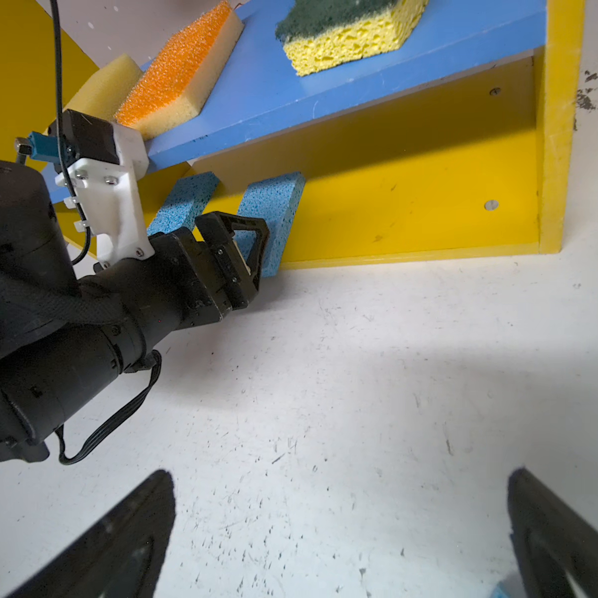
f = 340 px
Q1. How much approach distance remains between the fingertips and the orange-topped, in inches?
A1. 7.7 inches

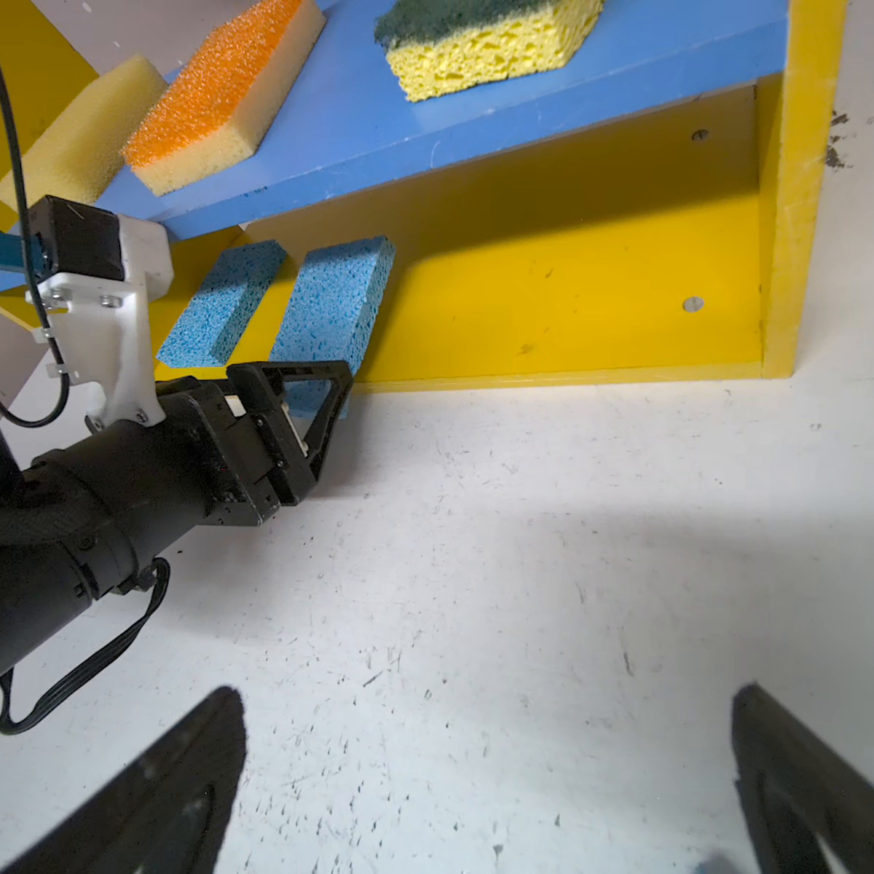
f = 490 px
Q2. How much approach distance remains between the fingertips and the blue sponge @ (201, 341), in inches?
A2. 13.0 inches

